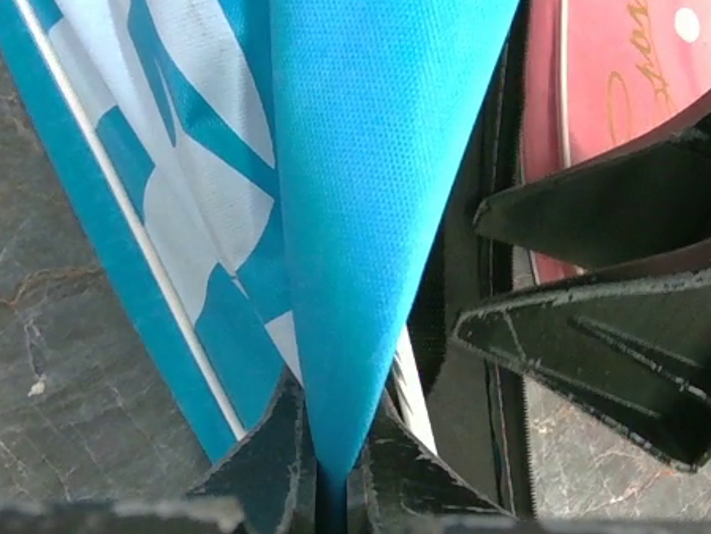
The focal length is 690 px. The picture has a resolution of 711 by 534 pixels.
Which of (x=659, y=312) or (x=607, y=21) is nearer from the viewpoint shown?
(x=659, y=312)

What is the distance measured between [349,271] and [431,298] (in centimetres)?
18.3

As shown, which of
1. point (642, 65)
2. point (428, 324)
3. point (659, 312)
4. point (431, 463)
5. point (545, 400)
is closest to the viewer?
point (431, 463)

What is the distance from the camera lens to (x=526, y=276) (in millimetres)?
309

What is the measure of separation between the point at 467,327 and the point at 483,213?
8.1cm

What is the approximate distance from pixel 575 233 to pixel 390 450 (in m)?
0.195

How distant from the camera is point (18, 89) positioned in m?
0.203

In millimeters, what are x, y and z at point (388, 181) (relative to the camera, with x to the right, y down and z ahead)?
(5, -12, 100)

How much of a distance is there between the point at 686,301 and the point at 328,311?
0.119m

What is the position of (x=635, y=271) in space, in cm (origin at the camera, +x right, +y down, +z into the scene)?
(7.6, 0.1, 18.6)

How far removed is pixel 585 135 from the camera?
309 mm

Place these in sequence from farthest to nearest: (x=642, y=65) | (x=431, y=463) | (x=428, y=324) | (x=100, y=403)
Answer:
(x=642, y=65), (x=428, y=324), (x=100, y=403), (x=431, y=463)

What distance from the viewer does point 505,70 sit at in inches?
12.67

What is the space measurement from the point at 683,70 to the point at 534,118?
94 mm

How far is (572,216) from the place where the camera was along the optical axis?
0.265m

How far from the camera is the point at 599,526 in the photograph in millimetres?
33

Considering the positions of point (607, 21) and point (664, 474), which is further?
point (664, 474)

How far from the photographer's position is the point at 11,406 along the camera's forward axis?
19.1 cm

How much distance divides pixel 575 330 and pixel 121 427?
138 millimetres

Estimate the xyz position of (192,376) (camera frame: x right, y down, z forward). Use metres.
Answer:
(-0.048, 0.032, 0.201)

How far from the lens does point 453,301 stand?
28.6cm

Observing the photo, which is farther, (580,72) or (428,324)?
(580,72)

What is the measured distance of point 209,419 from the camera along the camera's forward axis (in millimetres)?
204
